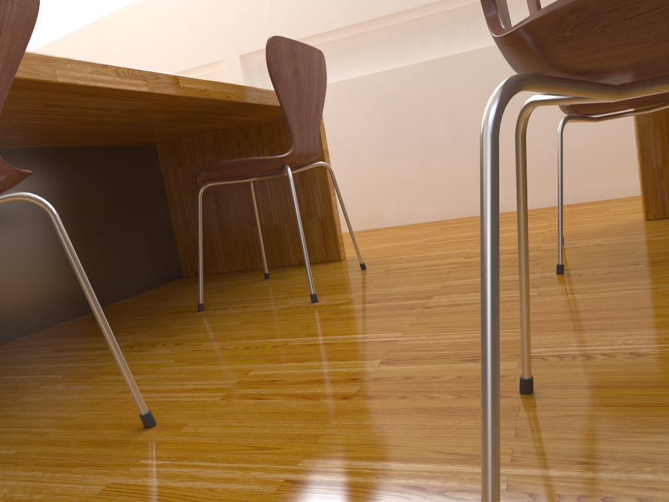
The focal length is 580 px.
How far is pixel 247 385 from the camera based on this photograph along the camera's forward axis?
38.0 inches

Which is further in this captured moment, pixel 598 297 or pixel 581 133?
pixel 581 133

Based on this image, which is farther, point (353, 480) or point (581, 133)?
point (581, 133)

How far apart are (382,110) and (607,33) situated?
2.70 meters

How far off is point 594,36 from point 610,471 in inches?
16.1

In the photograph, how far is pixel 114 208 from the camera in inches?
83.3

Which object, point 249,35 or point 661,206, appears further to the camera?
point 249,35

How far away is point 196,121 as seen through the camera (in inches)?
72.6

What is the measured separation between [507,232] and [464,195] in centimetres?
75

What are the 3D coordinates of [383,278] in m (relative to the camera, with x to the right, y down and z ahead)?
(0.14, 0.08, 1.69)

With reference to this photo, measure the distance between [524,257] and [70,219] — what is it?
166 centimetres

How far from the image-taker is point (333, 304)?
1.46 metres

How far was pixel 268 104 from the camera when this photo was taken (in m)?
1.75

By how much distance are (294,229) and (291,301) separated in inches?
26.5

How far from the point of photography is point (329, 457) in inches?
26.4

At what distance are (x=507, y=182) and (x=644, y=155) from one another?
946 mm

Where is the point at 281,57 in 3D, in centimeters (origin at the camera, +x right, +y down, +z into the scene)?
(-14, -50, 150)

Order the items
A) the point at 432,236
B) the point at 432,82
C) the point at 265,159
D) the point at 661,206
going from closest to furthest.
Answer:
the point at 265,159 < the point at 661,206 < the point at 432,236 < the point at 432,82

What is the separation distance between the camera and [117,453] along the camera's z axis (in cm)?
78

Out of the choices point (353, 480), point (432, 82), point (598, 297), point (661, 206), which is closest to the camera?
point (353, 480)

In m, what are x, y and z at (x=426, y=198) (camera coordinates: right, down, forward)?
(0.47, -0.27, 2.97)

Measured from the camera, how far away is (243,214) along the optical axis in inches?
89.9

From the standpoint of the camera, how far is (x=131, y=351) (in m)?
1.33
